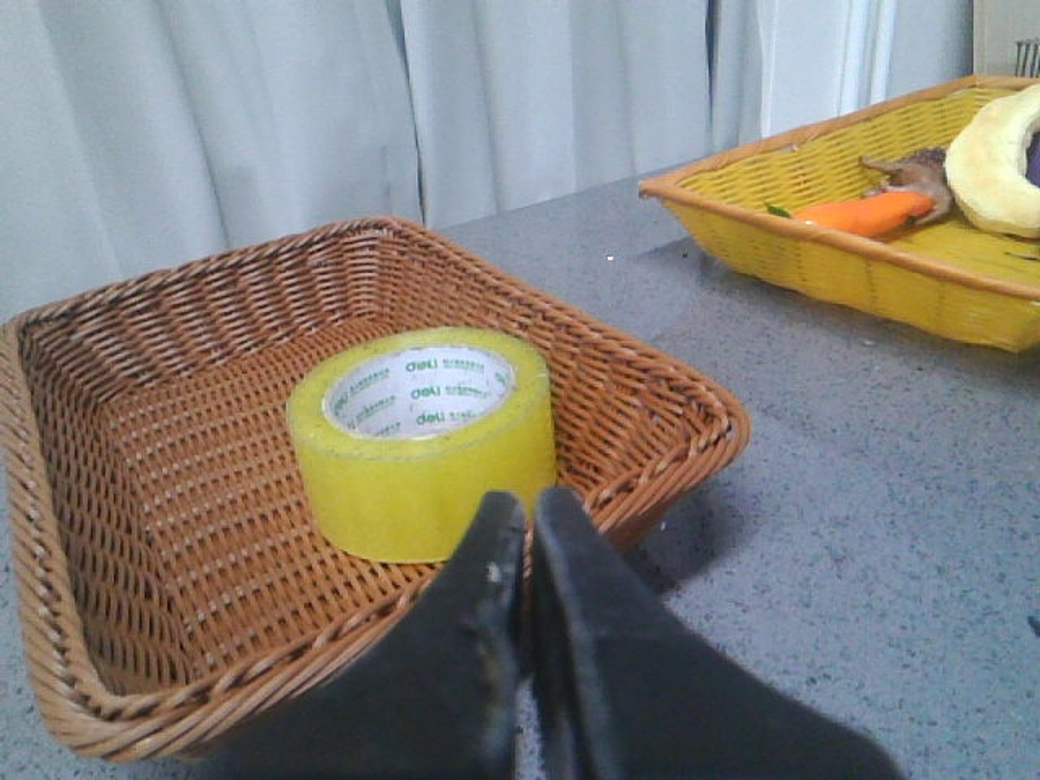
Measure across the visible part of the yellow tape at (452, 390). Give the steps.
Actual size ≈ 10.0 cm
Edges: (302, 475), (549, 416)
Size in pixels = √((549 − 302)² + (475 − 416)²) = 254 px
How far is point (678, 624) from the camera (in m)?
0.077
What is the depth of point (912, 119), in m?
0.674
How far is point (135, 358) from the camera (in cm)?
45.8
